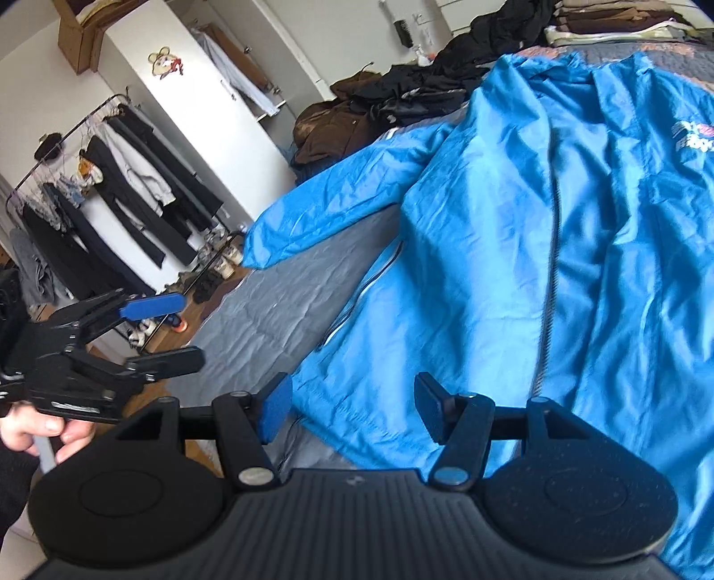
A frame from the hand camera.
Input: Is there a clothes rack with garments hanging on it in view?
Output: Yes, on the left.
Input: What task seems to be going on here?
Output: Someone seems to be using hand-held grippers to handle or fold a jacket laid out on a bed.
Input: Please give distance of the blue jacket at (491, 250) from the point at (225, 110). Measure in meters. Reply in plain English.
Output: 1.87 m
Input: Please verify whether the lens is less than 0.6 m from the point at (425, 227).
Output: yep
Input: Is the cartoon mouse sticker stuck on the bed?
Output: No, the cartoon sticker is on the white wardrobe.
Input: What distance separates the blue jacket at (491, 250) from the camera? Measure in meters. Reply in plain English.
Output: It's roughly 0.28 m from the lens.
